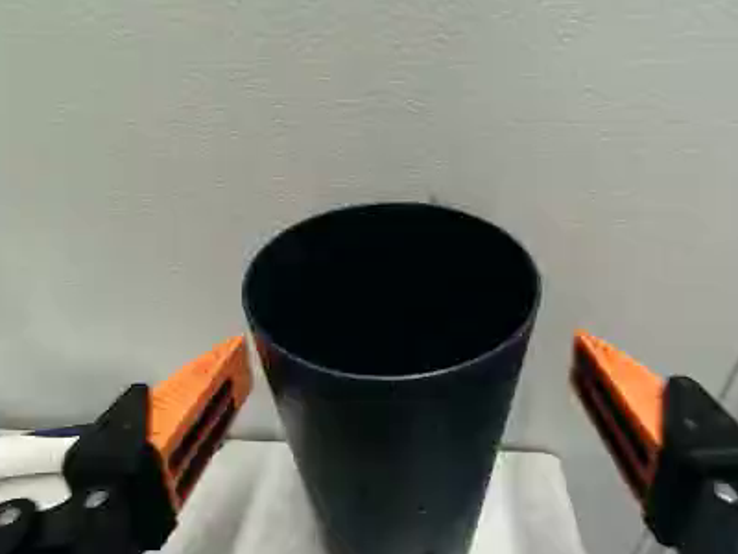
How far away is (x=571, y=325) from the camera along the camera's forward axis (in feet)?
0.68

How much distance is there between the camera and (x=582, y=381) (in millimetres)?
178

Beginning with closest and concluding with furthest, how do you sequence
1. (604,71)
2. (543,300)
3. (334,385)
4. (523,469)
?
(334,385), (604,71), (543,300), (523,469)

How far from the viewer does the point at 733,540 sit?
92 mm

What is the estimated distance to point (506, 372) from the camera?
0.372 ft

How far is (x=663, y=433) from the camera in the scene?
0.367ft

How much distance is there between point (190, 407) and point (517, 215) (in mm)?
138

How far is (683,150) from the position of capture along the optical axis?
153 millimetres

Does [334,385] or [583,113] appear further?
[583,113]

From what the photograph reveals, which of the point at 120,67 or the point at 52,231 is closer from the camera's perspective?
the point at 120,67

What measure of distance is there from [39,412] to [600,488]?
14.03 inches

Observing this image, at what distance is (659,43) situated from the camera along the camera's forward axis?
13.5 centimetres

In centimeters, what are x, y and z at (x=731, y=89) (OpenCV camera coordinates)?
(12.7, -6.6, 13.9)

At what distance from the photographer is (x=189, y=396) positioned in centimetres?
14.8

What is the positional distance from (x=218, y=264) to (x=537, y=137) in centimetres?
15.2

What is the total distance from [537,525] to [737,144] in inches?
8.00

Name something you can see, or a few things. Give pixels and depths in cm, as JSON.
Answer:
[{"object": "cup", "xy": [393, 420], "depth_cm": 10.9}, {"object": "white panel", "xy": [355, 12], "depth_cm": 14.4}]

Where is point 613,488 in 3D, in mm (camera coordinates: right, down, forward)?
(155, 133, 273)
